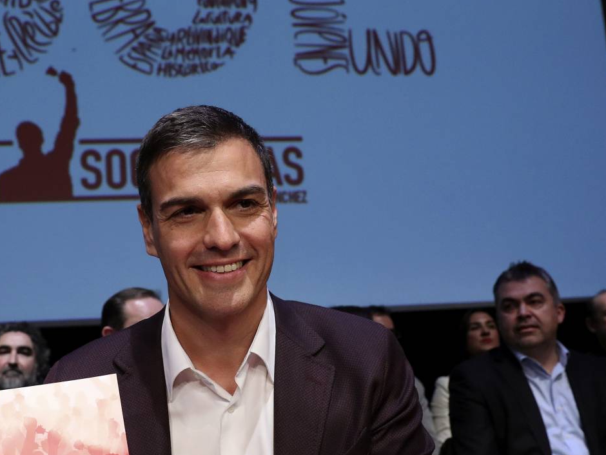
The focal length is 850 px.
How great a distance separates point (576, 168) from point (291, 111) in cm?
165

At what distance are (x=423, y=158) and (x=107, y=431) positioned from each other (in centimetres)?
375

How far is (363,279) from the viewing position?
455 centimetres

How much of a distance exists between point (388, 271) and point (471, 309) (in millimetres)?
614

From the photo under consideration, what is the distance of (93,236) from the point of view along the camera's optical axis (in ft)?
14.2

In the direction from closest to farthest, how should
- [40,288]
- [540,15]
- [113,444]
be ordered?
[113,444] < [40,288] < [540,15]

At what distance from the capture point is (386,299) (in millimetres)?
4557

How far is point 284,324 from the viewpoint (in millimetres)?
1721

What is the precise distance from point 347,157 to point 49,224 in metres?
1.62

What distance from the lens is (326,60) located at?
4.68 m

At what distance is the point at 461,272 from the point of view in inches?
185

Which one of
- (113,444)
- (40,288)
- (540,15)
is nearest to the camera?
(113,444)

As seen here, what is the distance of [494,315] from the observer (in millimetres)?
4972

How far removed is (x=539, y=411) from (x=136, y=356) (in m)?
2.69

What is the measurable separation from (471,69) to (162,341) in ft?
11.8

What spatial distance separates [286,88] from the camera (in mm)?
4614

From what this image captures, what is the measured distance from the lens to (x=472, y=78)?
4863 mm

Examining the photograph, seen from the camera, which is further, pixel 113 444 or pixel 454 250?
pixel 454 250

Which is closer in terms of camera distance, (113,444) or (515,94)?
(113,444)

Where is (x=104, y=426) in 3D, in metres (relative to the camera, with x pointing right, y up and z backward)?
(-0.28, -0.28, -1.15)

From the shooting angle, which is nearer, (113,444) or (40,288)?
(113,444)

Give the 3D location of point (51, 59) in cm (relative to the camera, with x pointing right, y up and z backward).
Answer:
(-132, 89, -438)

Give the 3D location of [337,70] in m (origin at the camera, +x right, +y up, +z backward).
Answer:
(0.18, 0.85, -4.69)
